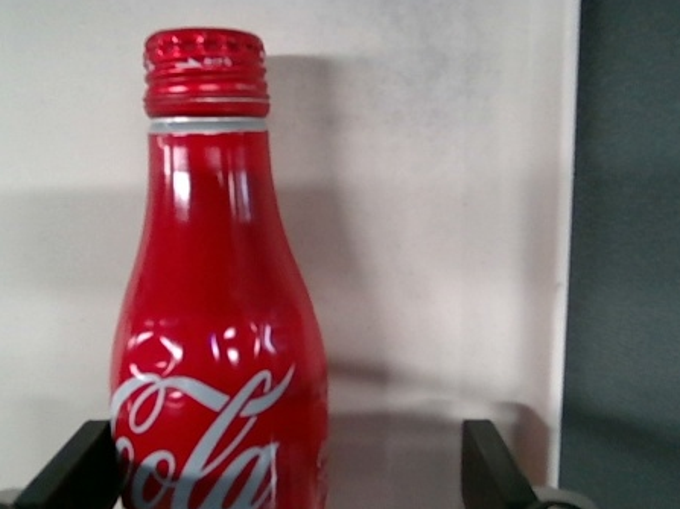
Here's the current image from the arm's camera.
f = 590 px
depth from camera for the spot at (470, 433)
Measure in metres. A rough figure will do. 0.13 metres
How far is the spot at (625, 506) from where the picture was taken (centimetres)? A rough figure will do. 17 centimetres
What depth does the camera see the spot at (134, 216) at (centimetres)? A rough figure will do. 18 centimetres
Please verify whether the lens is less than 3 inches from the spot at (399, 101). no
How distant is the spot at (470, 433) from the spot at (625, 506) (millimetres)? 70 millimetres
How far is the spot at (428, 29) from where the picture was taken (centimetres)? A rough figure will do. 15 centimetres
